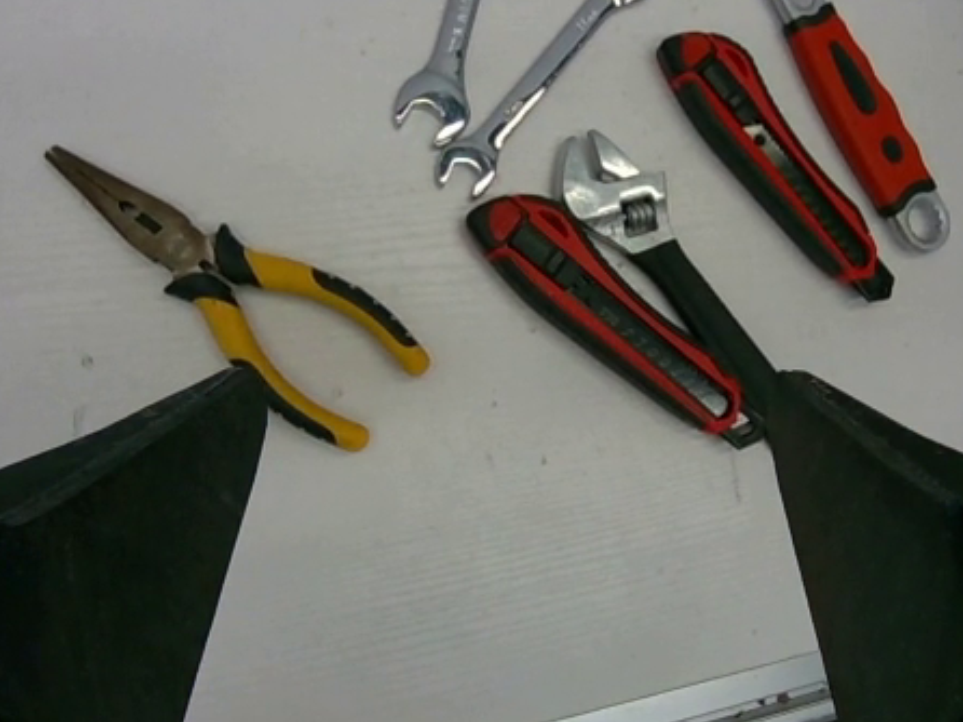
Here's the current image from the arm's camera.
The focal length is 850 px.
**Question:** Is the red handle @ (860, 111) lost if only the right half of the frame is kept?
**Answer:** no

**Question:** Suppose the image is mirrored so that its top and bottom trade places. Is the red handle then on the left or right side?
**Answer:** right

